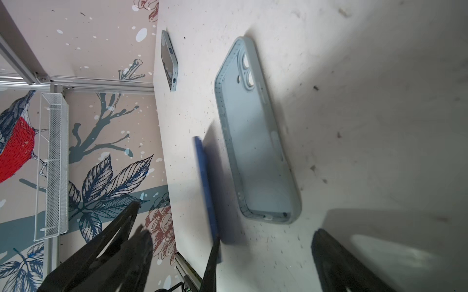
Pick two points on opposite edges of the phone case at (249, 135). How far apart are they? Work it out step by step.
Real size ≈ 16.2 cm
Edge pixels: (226, 57), (275, 223)
Apparent size = √((275 - 226)² + (223 - 57)²) = 173 px
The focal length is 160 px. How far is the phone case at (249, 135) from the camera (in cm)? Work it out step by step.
Distance from the camera = focal length · real size / apparent size = 160 · 16.2 / 173 = 15.0 cm
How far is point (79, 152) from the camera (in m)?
0.643
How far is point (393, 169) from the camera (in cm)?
7.2
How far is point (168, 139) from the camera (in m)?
0.563
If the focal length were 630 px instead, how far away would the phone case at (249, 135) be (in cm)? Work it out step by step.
Distance from the camera = focal length · real size / apparent size = 630 · 16.2 / 173 = 59.0 cm
